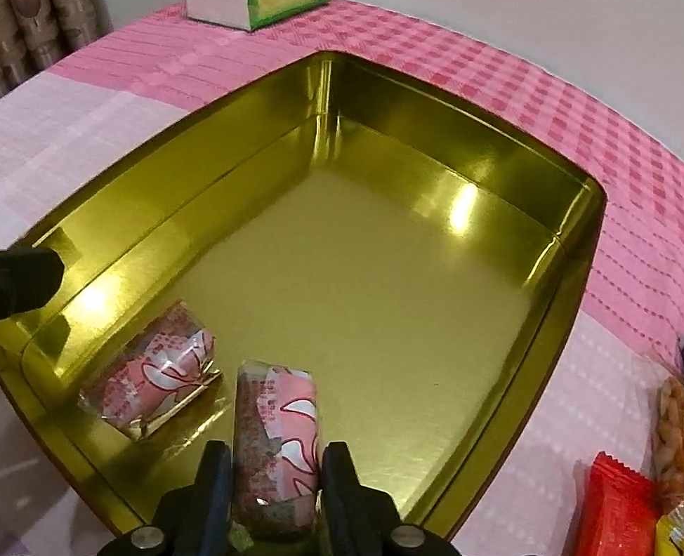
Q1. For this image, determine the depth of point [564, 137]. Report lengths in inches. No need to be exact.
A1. Maybe 12 inches.

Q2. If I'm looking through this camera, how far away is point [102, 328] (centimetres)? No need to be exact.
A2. Roughly 16 centimetres.

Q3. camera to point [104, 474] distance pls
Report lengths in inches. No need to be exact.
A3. 5 inches or so.

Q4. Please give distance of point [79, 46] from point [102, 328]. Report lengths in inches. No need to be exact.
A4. Roughly 31 inches.

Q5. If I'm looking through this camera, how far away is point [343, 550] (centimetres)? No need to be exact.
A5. Point [343, 550] sits about 7 centimetres away.

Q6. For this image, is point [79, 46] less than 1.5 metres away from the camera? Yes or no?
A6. yes

